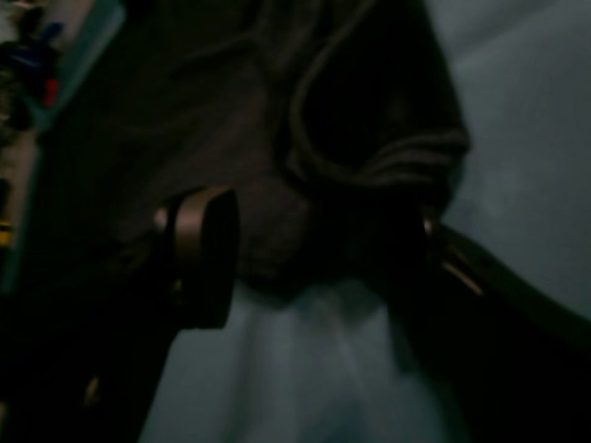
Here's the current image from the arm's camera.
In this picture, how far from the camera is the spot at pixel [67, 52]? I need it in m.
0.552
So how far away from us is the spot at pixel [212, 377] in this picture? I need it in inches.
7.4
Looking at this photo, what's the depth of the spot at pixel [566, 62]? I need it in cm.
10.0
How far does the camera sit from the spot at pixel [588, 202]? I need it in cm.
9.0
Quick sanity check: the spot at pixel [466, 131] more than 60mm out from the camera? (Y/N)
Y.
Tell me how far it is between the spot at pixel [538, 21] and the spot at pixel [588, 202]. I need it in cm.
6.3
